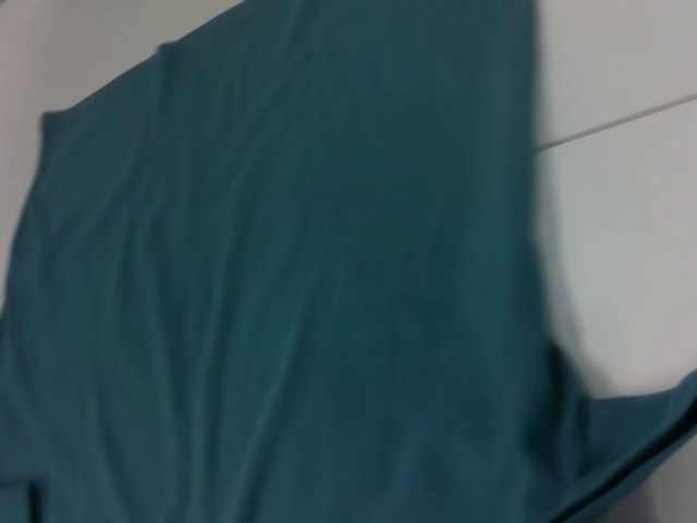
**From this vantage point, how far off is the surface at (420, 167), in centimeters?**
About 40.2 centimeters

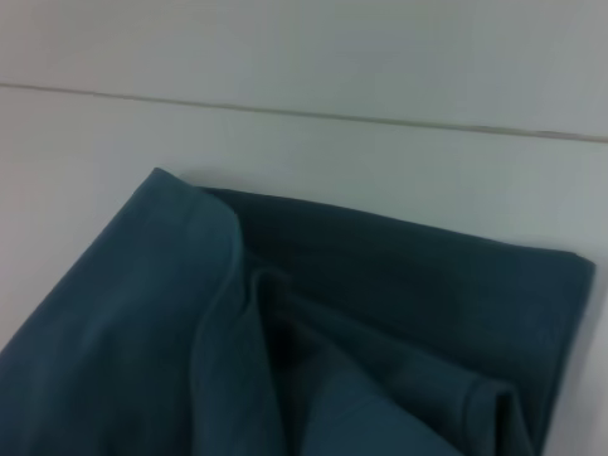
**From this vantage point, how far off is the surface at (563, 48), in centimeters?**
About 35.2 centimeters

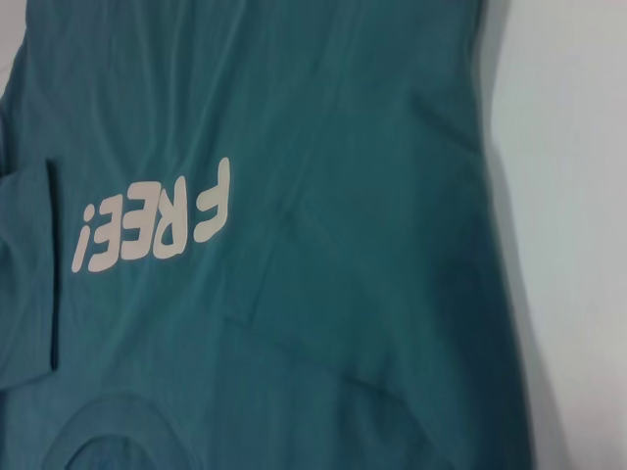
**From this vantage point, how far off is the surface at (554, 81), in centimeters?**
About 23.8 centimeters

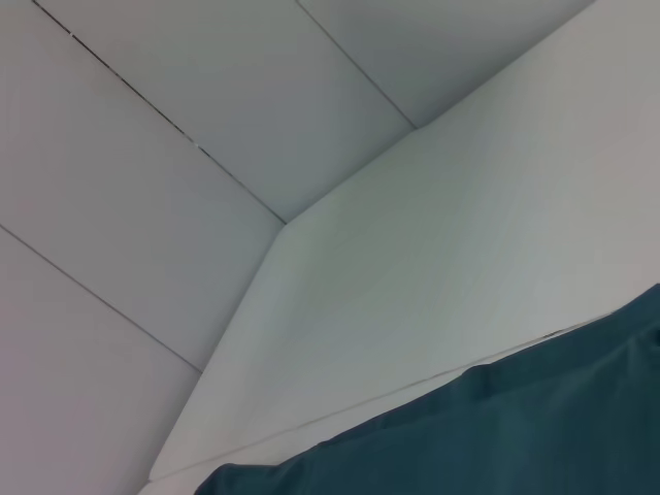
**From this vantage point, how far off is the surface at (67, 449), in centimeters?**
About 90.2 centimeters

